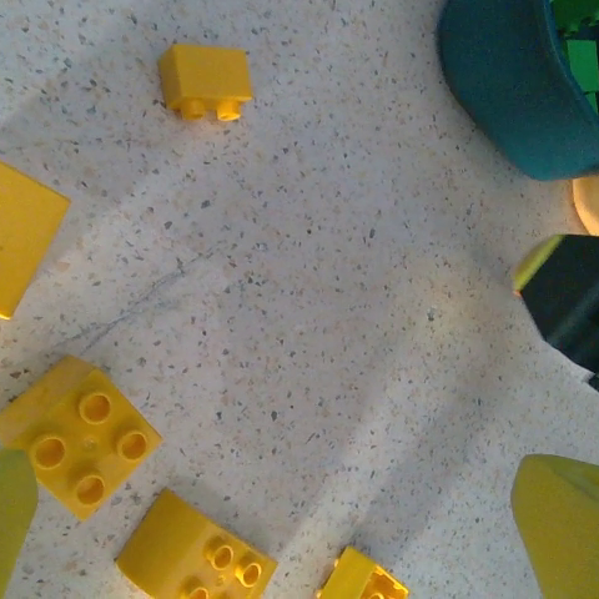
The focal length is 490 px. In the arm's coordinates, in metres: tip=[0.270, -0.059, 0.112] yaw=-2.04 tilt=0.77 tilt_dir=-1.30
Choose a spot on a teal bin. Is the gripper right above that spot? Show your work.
Teal bin: pixel (503, 59)
Spot straight below the gripper: (149, 416)
Error right in the picture ≈ 0.181 m
Error up in the picture ≈ 0.159 m
Picture right, in the arm's axes = (cos(yaw), sin(yaw)) = (cos(-2.04), sin(-2.04)) = (-0.452, -0.892)
Picture up, in the arm's axes = (-sin(yaw), cos(yaw)) = (0.892, -0.452)
Move = error right * picture right + error up * picture up = 0.181 * (-0.452, -0.892) + 0.159 * (0.892, -0.452) = (0.060, -0.233) m
New position = tip + move = (0.270, -0.059) + (0.060, -0.233) = (0.330, -0.292) m
Length of the move = sqrt(0.060^2 + (-0.233)^2) = 0.241 m
Lined up (within 0.02 m)? 0.241 >= 0.02, so no
